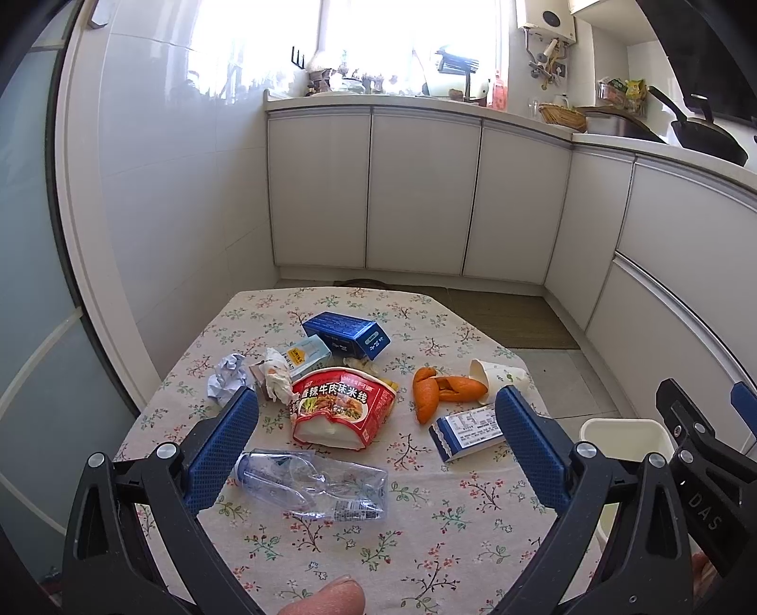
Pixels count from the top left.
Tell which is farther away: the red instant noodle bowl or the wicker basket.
The wicker basket
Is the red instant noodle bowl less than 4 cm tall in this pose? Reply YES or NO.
NO
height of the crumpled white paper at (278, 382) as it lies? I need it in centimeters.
Approx. 6 cm
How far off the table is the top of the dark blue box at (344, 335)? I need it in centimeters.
Approx. 6 cm
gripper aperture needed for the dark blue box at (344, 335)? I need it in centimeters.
Approx. 6 cm
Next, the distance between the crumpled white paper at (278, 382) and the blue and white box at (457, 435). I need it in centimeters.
Approx. 23 cm
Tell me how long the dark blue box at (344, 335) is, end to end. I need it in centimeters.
Approx. 14 cm
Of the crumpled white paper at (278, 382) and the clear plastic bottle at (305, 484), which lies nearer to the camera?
The clear plastic bottle
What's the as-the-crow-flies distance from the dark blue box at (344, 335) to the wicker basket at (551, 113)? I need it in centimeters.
Approx. 123 cm
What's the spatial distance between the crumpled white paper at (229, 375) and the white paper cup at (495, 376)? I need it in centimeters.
Approx. 36 cm
